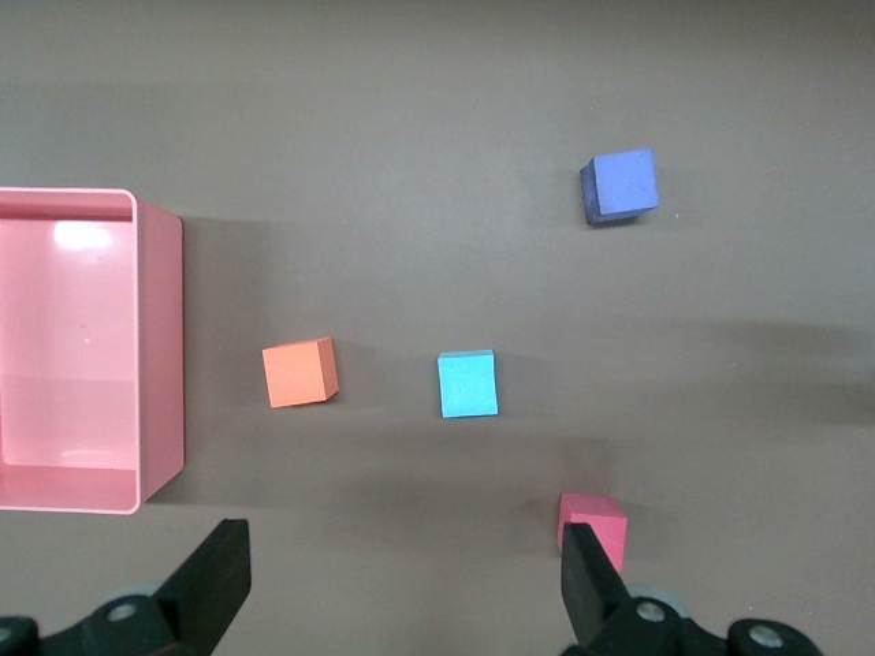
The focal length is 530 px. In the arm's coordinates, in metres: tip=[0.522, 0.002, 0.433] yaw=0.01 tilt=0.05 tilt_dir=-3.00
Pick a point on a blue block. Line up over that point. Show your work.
Blue block: at (466, 372)
Where the gripper would land: (451, 359)
Gap right in the image ≈ 0.015 m
Gap up in the image ≈ -0.013 m
Image right, in the arm's axes = (cos(yaw), sin(yaw)) = (cos(0.01), sin(0.01)) = (1.000, 0.010)
Image up, in the arm's axes = (-sin(yaw), cos(yaw)) = (-0.010, 1.000)
Move = gap right * image right + gap up * image up = 0.015 * (1.000, 0.010) + (-0.013) * (-0.010, 1.000) = (0.015, -0.013) m
Target = tip + move = (0.522, 0.002) + (0.015, -0.013) = (0.537, -0.011) m
Distance to move = sqrt(0.015^2 + (-0.013)^2) = 0.01985 m
Lined up before the move (within 0.02 m)? 0.01985 < 0.02, so yes
